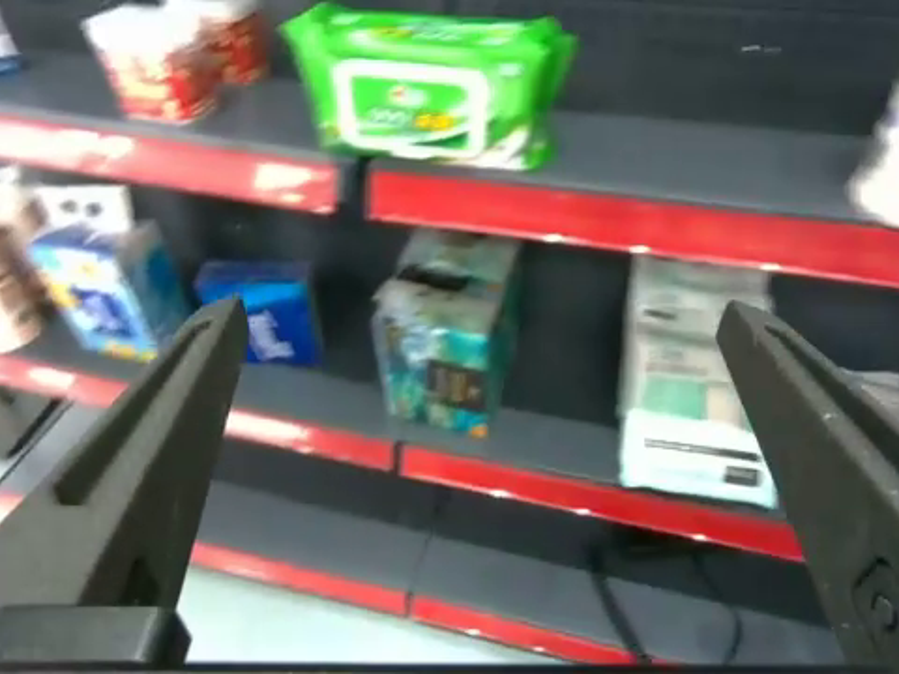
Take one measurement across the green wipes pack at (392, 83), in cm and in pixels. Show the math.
Real size ≈ 19.4 cm
Opposite edges: (302, 77), (554, 96)
Apparent size = √((554 - 302)² + (96 - 77)²) = 253 px
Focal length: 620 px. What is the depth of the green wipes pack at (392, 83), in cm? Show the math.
Distance = focal length · real size / apparent size = 620 · 19.4 / 253 = 47.5 cm
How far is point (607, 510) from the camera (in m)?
0.736
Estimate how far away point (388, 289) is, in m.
0.681
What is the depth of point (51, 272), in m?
0.791
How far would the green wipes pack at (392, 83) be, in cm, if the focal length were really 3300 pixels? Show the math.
Distance = focal length · real size / apparent size = 3300 · 19.4 / 253 = 253.0 cm
